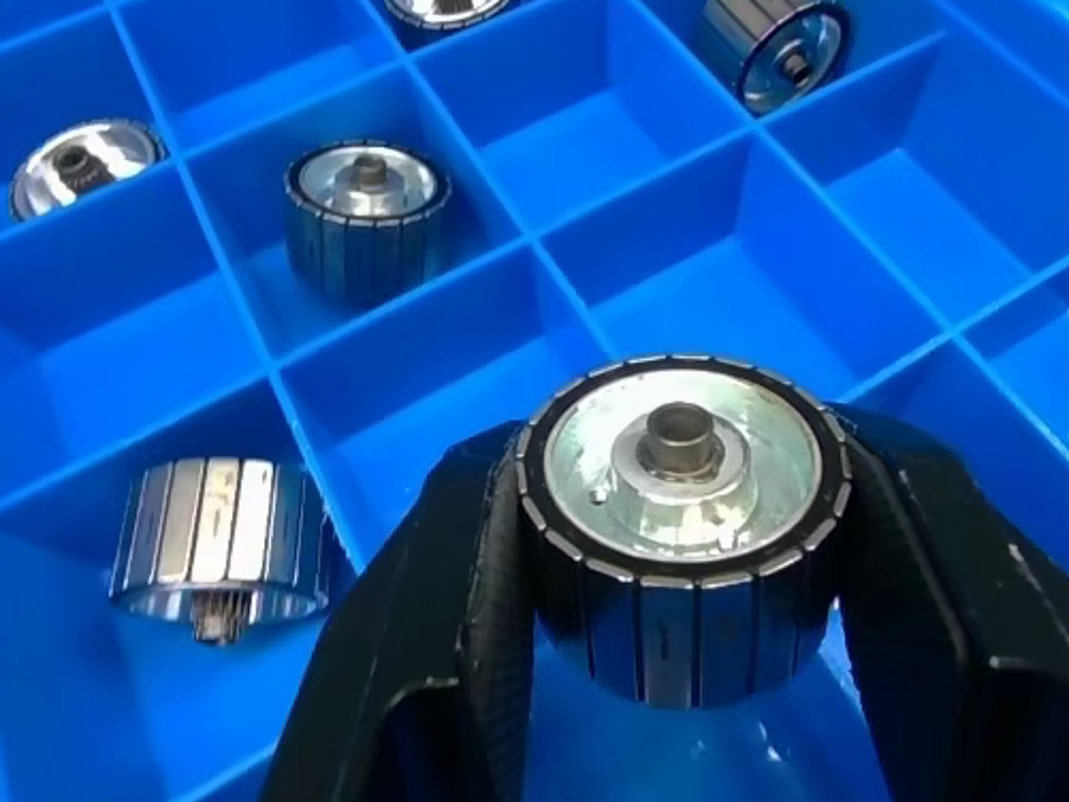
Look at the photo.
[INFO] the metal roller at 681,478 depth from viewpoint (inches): 3.5
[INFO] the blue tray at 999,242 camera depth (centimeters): 18.9
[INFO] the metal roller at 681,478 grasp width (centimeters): 3.2
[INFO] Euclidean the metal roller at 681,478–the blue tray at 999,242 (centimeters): 13.4
